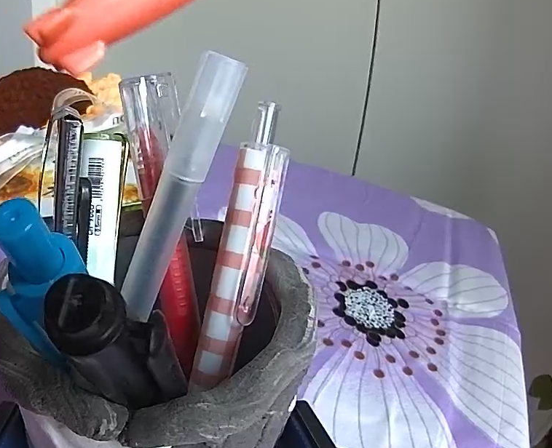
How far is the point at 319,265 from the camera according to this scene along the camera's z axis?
290 mm

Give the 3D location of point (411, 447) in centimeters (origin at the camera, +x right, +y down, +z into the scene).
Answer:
(6.6, 9.4, 17.7)

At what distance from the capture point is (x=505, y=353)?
9.61 inches

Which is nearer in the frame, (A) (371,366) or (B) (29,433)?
(B) (29,433)

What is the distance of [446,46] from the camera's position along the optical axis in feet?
1.787

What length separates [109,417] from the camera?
61 mm

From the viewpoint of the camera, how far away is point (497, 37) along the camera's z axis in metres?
0.516

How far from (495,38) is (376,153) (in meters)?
0.249

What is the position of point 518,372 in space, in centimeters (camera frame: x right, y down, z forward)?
(15.1, 7.9, 23.3)

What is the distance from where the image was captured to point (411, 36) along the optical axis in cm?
55.4

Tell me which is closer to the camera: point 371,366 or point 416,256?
point 371,366

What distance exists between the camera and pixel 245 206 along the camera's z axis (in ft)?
0.294

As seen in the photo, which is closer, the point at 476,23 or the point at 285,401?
the point at 285,401

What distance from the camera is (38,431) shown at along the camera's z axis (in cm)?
6.9

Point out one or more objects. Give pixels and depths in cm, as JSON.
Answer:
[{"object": "checked pen", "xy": [235, 266], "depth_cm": 8.9}, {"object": "pen holder", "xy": [159, 412], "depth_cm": 6.5}]

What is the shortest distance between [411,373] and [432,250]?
145 mm

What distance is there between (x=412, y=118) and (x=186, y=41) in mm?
347

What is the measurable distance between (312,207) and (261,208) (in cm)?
28.3
